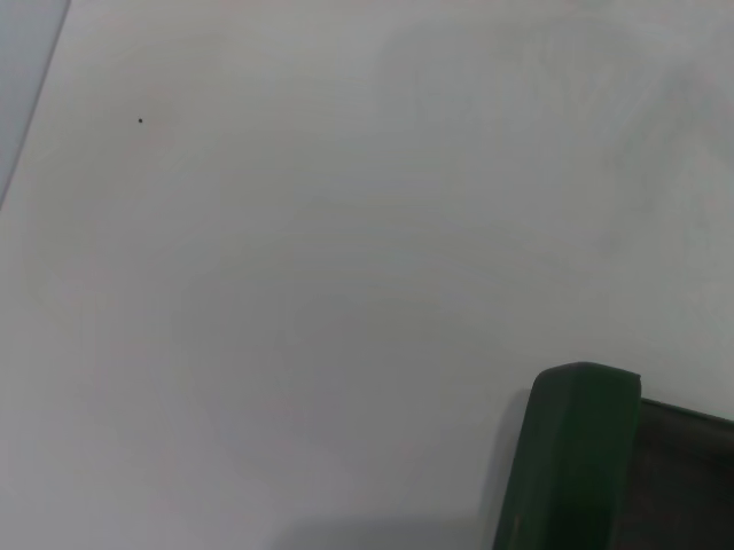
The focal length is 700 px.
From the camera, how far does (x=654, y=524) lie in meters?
0.267

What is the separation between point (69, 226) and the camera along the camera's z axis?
351 mm

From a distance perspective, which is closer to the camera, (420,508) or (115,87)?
(420,508)

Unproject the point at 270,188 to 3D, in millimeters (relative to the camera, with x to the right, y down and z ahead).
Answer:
(-42, -43, 332)

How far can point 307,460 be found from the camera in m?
0.293

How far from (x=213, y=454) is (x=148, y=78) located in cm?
19.8

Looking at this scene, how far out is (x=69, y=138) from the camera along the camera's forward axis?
0.368 m

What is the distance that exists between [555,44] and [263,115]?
140 mm

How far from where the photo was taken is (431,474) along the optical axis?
0.925ft

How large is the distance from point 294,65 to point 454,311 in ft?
0.490

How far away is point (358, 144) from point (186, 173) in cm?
8.7

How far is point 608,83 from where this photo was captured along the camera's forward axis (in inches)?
11.95

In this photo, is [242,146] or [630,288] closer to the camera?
[630,288]

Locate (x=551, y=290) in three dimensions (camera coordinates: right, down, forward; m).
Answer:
(0.079, 0.005, 0.290)

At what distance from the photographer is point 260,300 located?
317 mm

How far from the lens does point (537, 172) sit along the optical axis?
30.2 cm

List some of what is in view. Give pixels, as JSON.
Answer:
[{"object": "case", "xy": [574, 460]}]
